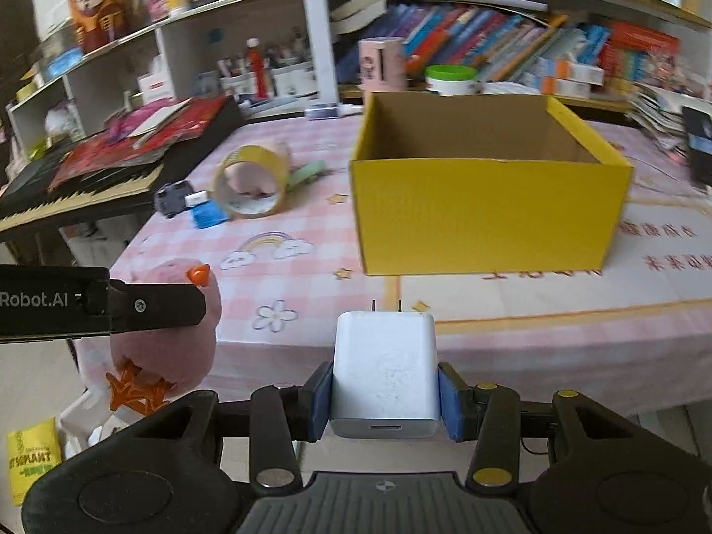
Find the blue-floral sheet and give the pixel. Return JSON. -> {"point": null}
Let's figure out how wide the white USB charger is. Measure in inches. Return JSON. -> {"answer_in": 1.4}
